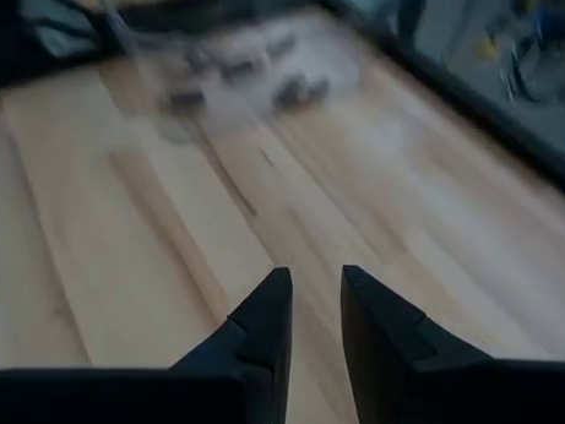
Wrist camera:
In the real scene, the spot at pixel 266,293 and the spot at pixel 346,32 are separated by 47 cm, point to point.
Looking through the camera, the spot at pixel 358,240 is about 31 cm away.
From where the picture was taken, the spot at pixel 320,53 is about 45 cm away.
